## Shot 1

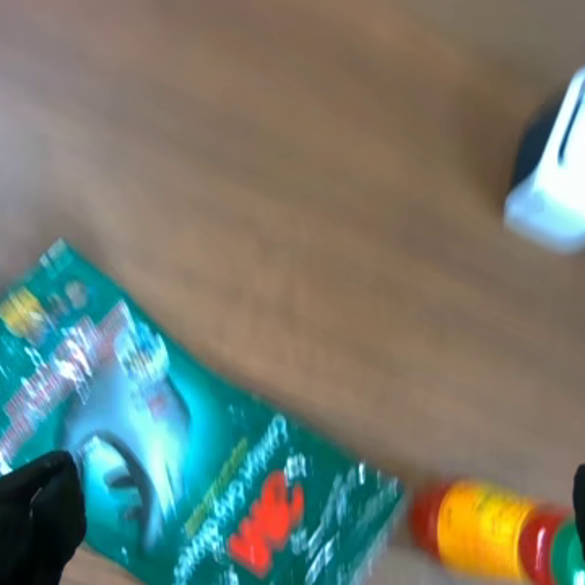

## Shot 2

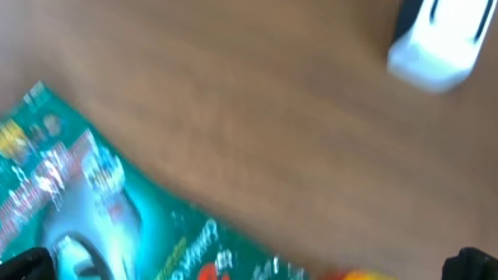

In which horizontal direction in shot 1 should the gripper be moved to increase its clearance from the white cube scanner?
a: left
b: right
a
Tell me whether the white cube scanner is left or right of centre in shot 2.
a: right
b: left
a
